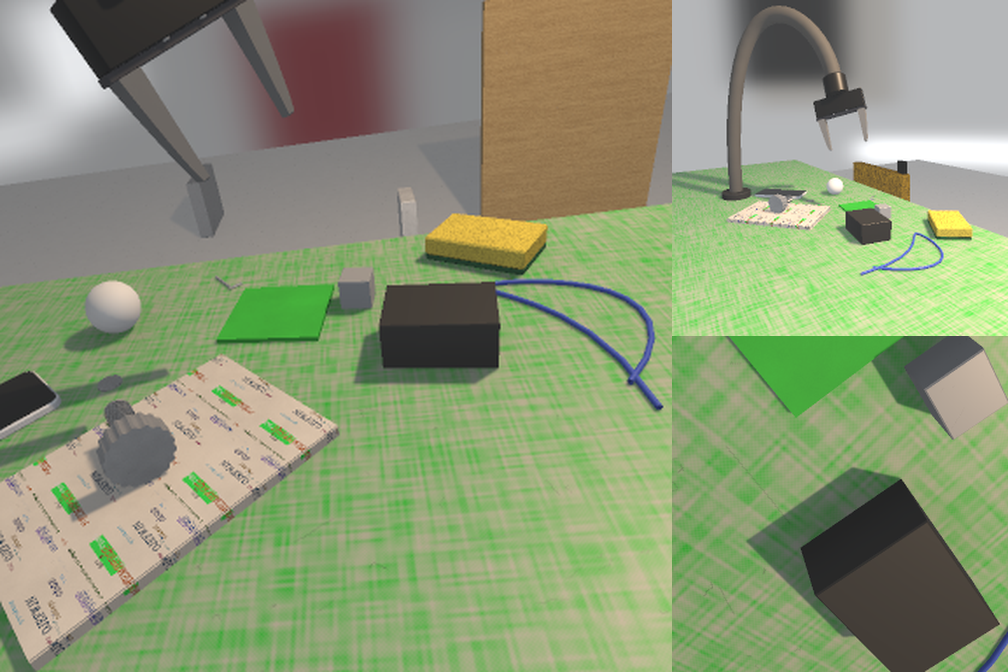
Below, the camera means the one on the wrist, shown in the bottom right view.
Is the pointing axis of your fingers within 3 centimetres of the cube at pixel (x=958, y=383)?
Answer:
no
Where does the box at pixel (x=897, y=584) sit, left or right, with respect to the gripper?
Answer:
I'm going with right.
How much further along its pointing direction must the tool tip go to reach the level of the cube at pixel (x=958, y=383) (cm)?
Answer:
About 16.0 centimetres along the axis.
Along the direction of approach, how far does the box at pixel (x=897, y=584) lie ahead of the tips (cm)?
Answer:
16.7 centimetres more.
